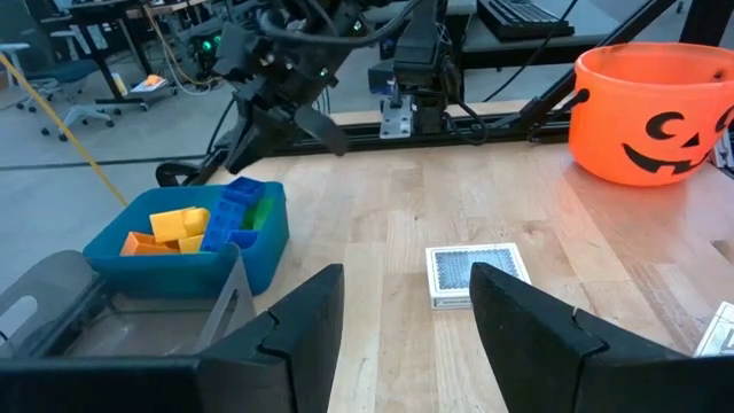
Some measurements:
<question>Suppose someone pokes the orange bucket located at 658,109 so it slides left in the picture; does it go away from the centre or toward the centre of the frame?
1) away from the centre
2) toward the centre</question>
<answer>2</answer>
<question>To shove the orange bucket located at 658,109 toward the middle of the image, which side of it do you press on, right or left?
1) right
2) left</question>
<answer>1</answer>
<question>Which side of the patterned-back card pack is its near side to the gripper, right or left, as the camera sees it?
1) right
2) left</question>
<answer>2</answer>
